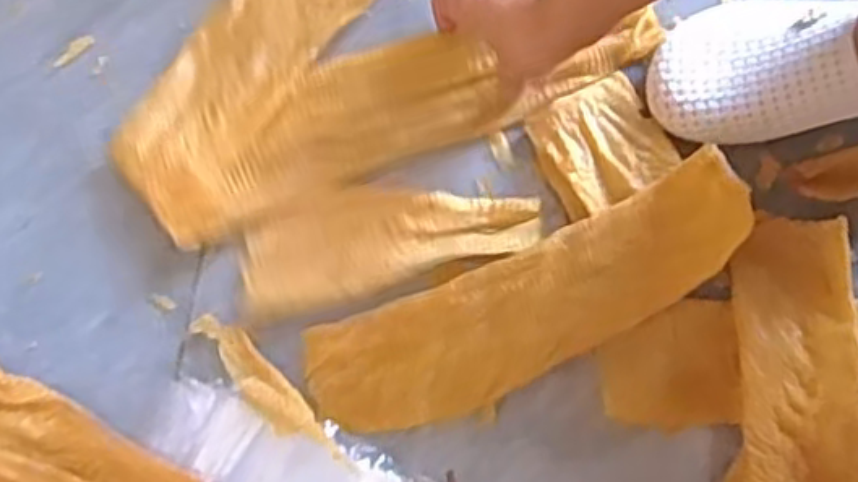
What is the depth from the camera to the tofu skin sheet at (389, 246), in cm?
64.7
